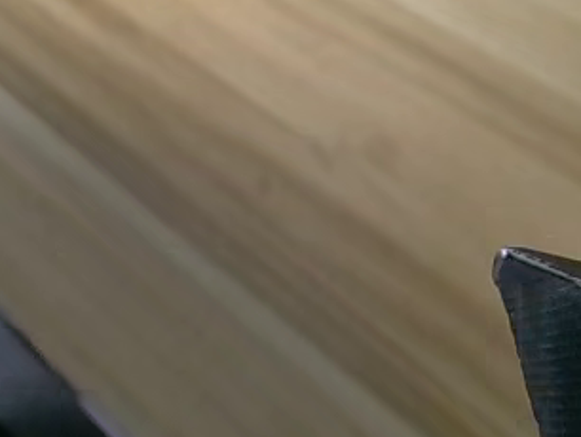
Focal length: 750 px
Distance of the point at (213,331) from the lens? It's roughly 8.3 inches from the lens.
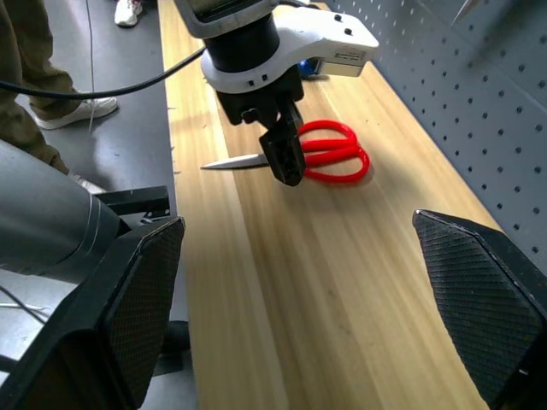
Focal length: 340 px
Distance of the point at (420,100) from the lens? It's roughly 15.3 inches from the lens.
